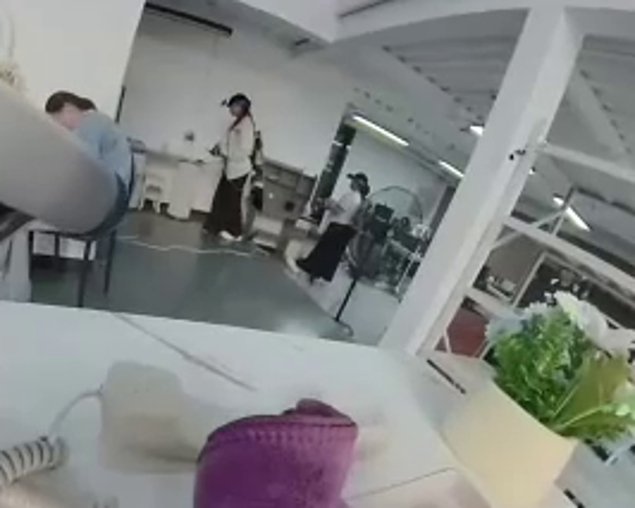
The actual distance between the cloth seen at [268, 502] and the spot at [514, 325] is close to 0.4 m.
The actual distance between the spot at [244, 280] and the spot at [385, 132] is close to 3.0 m.
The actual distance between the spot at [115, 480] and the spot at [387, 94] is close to 5.4 m.
